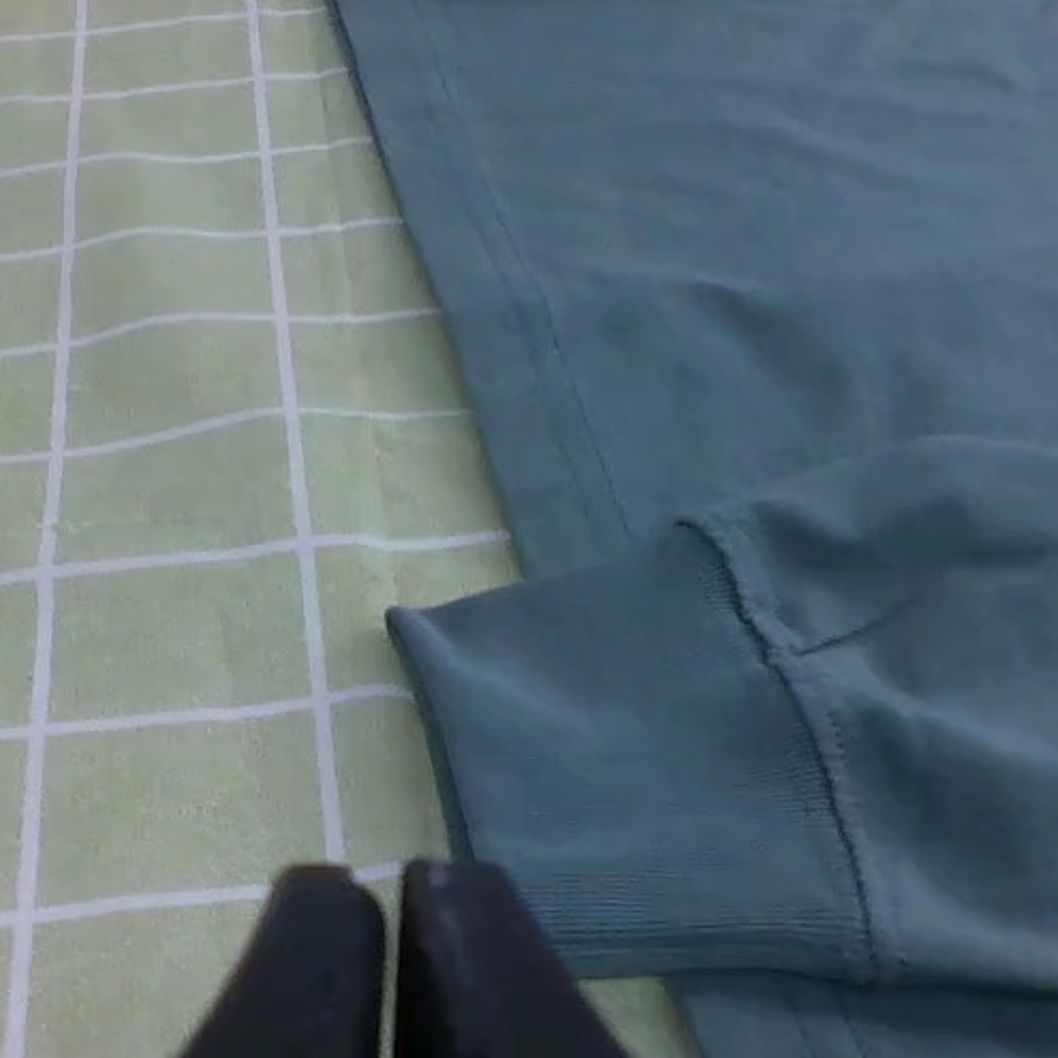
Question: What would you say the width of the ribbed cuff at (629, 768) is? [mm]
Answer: I'd say 57 millimeters.

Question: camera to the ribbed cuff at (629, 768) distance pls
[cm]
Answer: Roughly 30.0 centimeters from the viewpoint.

